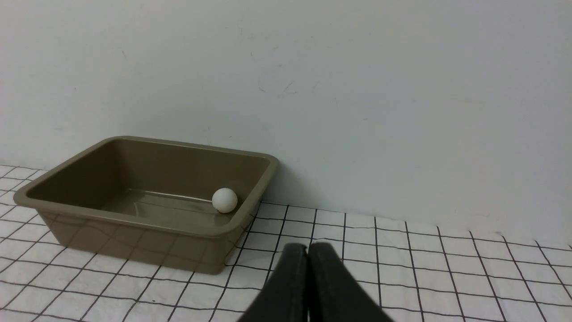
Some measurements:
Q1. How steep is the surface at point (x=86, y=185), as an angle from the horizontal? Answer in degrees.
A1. 86 deg

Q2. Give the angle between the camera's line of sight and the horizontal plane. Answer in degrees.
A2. 25 deg

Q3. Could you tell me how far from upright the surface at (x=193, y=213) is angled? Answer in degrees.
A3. 90 deg

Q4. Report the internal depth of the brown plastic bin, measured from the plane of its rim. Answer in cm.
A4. 9.6 cm

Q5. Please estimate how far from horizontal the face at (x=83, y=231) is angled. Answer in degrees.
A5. 72 deg

